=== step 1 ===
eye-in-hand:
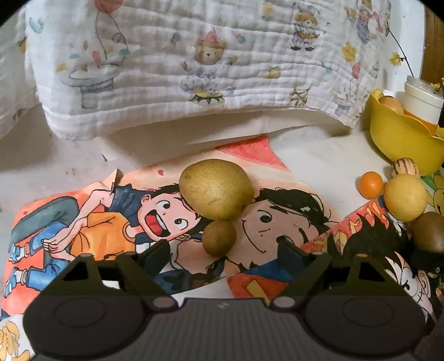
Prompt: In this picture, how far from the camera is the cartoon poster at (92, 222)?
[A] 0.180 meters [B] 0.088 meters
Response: [A]

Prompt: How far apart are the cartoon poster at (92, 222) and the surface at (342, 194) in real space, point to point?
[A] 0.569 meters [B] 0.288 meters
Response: [B]

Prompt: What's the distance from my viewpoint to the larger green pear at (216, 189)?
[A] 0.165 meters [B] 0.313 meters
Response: [A]

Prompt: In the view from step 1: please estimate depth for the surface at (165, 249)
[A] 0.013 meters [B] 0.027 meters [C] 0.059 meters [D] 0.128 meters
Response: [D]

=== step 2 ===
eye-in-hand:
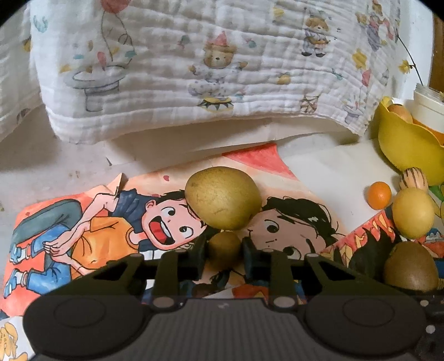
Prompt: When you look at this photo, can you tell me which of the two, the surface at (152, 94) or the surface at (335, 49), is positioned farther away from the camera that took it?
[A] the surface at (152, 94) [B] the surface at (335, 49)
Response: [B]

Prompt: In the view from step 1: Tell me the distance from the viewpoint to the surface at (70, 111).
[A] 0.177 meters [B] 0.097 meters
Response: [B]

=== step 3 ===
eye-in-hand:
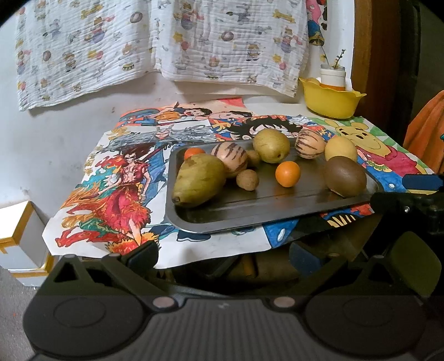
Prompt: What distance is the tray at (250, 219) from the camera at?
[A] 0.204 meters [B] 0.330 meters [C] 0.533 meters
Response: [A]

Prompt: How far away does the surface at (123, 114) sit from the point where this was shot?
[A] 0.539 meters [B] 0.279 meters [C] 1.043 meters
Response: [A]

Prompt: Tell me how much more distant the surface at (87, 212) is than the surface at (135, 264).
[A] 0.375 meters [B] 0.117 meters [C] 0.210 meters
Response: [B]

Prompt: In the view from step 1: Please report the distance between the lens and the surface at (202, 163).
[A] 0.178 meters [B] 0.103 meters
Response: [A]

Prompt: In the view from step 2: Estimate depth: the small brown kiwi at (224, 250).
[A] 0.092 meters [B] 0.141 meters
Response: [B]

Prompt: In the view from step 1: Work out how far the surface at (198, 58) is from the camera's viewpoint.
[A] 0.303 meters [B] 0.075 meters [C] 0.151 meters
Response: [C]

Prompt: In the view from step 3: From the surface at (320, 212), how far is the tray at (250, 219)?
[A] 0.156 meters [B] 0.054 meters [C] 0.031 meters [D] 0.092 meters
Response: [D]

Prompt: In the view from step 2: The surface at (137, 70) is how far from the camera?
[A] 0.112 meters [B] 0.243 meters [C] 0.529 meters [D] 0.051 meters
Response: [A]

